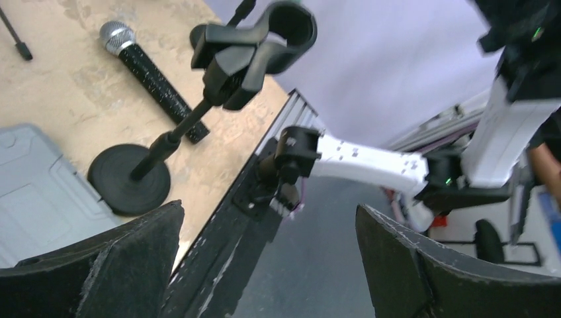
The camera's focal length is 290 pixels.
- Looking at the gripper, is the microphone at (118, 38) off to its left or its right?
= left
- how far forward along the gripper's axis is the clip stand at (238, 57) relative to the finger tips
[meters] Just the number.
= 0.093
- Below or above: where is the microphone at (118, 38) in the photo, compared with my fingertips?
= Above.
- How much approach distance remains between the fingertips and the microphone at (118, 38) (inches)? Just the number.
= 14.1
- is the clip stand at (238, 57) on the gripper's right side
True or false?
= False.
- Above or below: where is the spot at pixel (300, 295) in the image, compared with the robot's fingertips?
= Below.
